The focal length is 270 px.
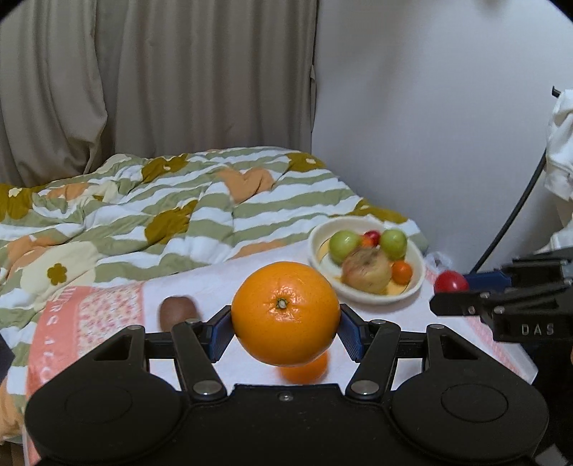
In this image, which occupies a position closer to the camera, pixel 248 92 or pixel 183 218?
pixel 183 218

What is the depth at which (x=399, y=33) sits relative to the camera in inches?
27.23

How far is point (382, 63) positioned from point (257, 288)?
3.667 ft

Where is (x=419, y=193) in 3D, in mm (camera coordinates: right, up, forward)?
(498, 214, 904)

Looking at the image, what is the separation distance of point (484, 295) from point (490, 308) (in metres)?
0.014

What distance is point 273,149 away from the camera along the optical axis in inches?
51.12

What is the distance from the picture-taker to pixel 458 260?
0.806 m

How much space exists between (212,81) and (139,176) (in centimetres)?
61.1

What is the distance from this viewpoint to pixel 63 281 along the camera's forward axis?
53.8cm

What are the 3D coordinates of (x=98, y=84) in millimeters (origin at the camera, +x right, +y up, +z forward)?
(-834, 733, 787)

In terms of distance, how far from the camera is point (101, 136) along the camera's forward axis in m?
1.000

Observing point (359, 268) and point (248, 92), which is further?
point (248, 92)

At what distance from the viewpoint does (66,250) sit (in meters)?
0.583

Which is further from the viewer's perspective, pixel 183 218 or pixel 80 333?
pixel 183 218

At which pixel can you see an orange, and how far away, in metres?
[285, 313], 0.118 metres

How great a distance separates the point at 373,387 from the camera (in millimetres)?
61

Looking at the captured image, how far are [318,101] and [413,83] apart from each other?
634mm

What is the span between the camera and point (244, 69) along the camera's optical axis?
3.762ft
